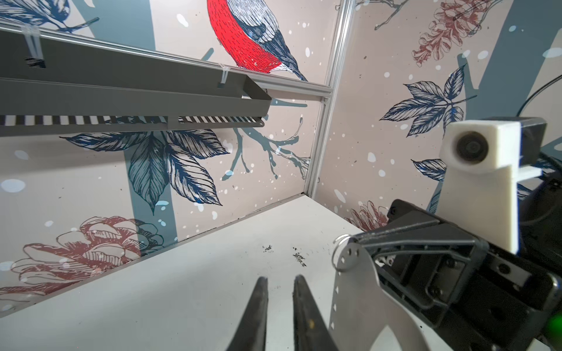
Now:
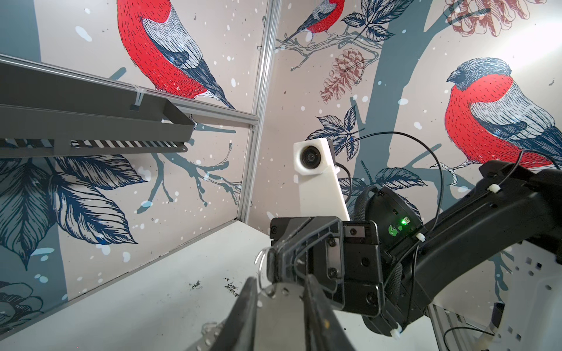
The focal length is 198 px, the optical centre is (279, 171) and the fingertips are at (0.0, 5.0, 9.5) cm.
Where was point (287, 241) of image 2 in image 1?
[378, 236]
